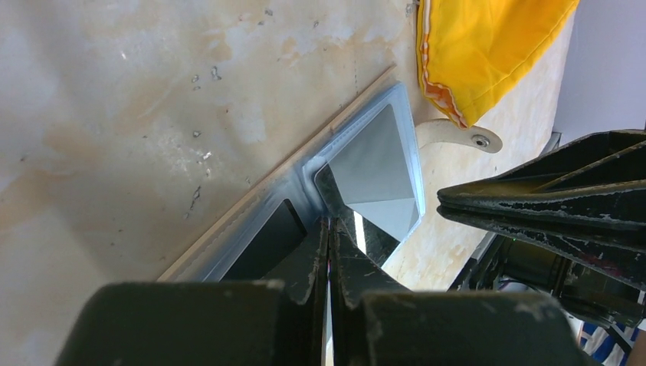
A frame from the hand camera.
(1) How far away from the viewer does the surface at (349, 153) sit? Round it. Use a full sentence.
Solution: The range from the camera to the surface at (349, 153) is 15 cm.
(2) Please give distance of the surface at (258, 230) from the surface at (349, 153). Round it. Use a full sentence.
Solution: Taking depth into account, the surface at (258, 230) and the surface at (349, 153) are 5 cm apart.
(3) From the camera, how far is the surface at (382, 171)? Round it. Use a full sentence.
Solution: Seen from the camera, the surface at (382, 171) lies at a depth of 17 cm.
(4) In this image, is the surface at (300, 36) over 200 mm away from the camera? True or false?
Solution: False
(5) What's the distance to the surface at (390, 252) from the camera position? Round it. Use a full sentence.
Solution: The surface at (390, 252) lies at roughly 20 cm from the camera.
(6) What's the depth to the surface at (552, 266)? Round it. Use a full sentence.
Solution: Measured from the camera, the surface at (552, 266) is 39 cm away.
